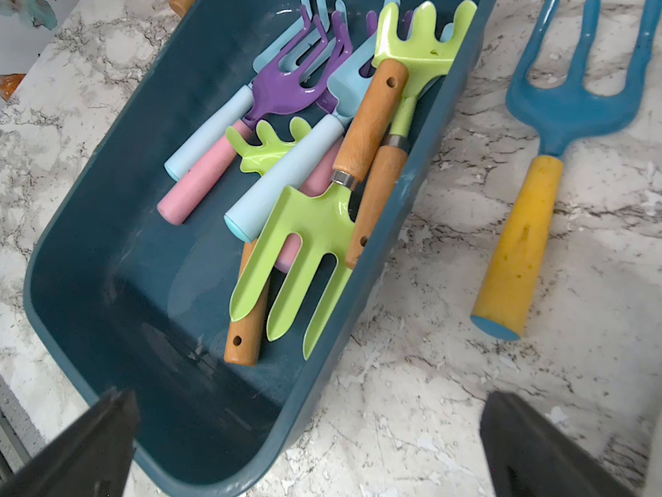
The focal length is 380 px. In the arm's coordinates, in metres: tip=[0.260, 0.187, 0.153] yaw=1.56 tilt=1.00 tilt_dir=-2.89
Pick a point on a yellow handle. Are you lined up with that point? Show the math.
Yellow handle: pixel (504, 300)
Where the gripper would land if lowered vertically: (397, 420)
Gap right in the image ≈ 0.065 m
Gap up in the image ≈ 0.052 m
Image right, in the arm's axes = (cos(yaw), sin(yaw)) = (cos(1.56), sin(1.56)) = (0.011, 1.000)
Image up, in the arm's axes = (-sin(yaw), cos(yaw)) = (-1.000, 0.011)
Move = gap right × image right + gap up × image up = 0.065 × (0.011, 1.000) + 0.052 × (-1.000, 0.011) = (-0.051, 0.066) m
Target = tip + move = (0.260, 0.187) + (-0.051, 0.066) = (0.209, 0.253) m
Length of the move = √((-0.051)² + 0.066²) = 0.083 m
Lined up (within 0.02 m)? 0.083 ≥ 0.02, so no
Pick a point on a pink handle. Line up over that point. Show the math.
Pink handle: pixel (188, 192)
Where the gripper would land if lowered vertically: (397, 420)
Gap right in the image ≈ -0.144 m
Gap up in the image ≈ 0.151 m
Image right, in the arm's axes = (cos(yaw), sin(yaw)) = (cos(1.56), sin(1.56)) = (0.011, 1.000)
Image up, in the arm's axes = (-sin(yaw), cos(yaw)) = (-1.000, 0.011)
Move = gap right × image right + gap up × image up = -0.144 × (0.011, 1.000) + 0.151 × (-1.000, 0.011) = (-0.153, -0.142) m
Target = tip + move = (0.260, 0.187) + (-0.153, -0.142) = (0.107, 0.045) m
Length of the move = √((-0.153)² + (-0.142)²) = 0.209 m
Lined up to begin with (within 0.02 m)? 0.209 ≥ 0.02, so no
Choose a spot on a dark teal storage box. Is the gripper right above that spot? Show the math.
Dark teal storage box: pixel (127, 281)
Where the gripper would land if lowered vertically: (397, 420)
Gap right in the image ≈ -0.219 m
Gap up in the image ≈ 0.099 m
Image right, in the arm's axes = (cos(yaw), sin(yaw)) = (cos(1.56), sin(1.56)) = (0.011, 1.000)
Image up, in the arm's axes = (-sin(yaw), cos(yaw)) = (-1.000, 0.011)
Move = gap right × image right + gap up × image up = -0.219 × (0.011, 1.000) + 0.099 × (-1.000, 0.011) = (-0.101, -0.218) m
Target = tip + move = (0.260, 0.187) + (-0.101, -0.218) = (0.159, -0.031) m
Length of the move = √((-0.101)² + (-0.218)²) = 0.240 m
Lined up (within 0.02 m)? 0.240 ≥ 0.02, so no
